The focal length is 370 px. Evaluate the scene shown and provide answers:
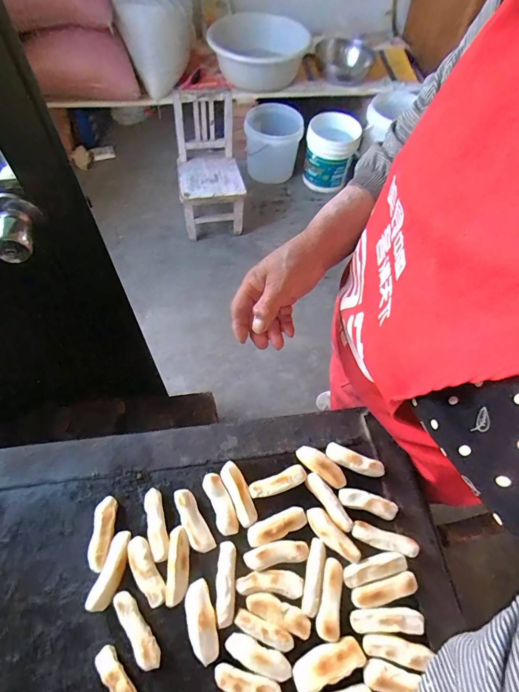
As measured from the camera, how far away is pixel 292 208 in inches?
74.03

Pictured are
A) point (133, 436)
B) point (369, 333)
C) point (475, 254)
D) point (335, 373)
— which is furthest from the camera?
point (335, 373)

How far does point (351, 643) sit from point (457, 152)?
437 mm

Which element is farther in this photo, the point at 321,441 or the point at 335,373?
the point at 335,373

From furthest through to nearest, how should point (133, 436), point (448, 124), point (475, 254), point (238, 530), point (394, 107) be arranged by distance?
point (394, 107) → point (133, 436) → point (238, 530) → point (448, 124) → point (475, 254)

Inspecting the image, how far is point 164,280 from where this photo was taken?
1.604 meters

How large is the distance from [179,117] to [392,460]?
1590mm

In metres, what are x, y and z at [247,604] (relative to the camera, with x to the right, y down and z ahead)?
(-0.012, 0.263, 0.375)

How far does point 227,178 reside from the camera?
158.2 cm

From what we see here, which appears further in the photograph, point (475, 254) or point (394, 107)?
point (394, 107)

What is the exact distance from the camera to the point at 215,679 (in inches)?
13.64

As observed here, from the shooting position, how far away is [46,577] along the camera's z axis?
395 millimetres

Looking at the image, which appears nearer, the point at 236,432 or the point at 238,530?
the point at 238,530

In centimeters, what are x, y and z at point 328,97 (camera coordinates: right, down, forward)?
(34.9, -126.4, 187.8)

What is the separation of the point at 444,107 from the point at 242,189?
1.416 metres

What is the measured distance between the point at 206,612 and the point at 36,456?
0.892 ft

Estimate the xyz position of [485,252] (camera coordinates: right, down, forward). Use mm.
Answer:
(132, -55, 216)

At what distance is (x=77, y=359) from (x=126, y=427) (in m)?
0.251

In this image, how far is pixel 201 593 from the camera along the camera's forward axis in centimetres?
37.7

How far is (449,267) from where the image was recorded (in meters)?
0.241

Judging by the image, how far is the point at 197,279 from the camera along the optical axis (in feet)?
5.322

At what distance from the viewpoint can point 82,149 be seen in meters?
1.966

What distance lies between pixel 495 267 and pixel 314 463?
30.9cm
